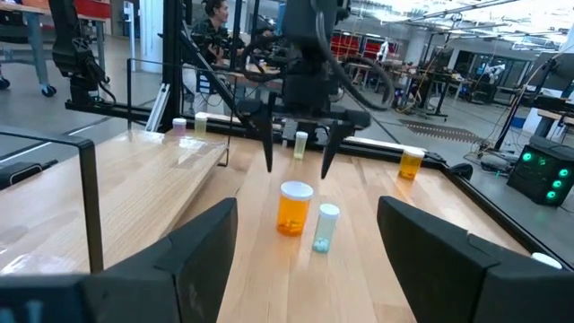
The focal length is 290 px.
Sideways direction for the small greenish bottle at (326, 228) to reach alignment with the gripper, in image terms: left.
best vertical move in the frame to get closer to the small greenish bottle at (326, 228): down
For the small greenish bottle at (326, 228) to end up where the wide amber bottle at (294, 213) is, the camera-frame move is 0.041 m to the left, 0.014 m up and 0.025 m forward.
